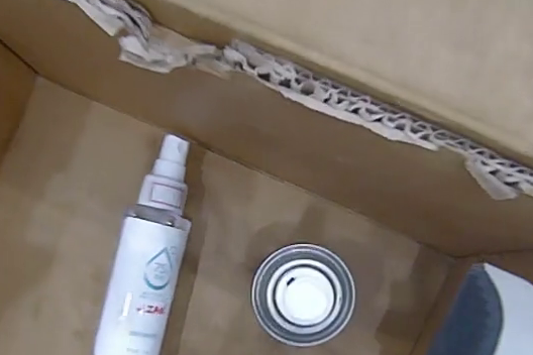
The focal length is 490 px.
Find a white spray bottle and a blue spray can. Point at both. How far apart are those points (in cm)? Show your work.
White spray bottle: pixel (144, 266), depth ≈ 27.7 cm
Blue spray can: pixel (302, 298), depth ≈ 28.5 cm
Gap in the image plane ≈ 9.2 cm
Depth gap = 28.5 - 27.7 = 0.8 cm
Total distance = √(gap in the image plane² + depth gap²) = √(9.2² + 0.8²) = 9.2 cm
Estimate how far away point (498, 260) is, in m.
0.233
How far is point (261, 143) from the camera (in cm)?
24.1
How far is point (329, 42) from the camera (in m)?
0.149
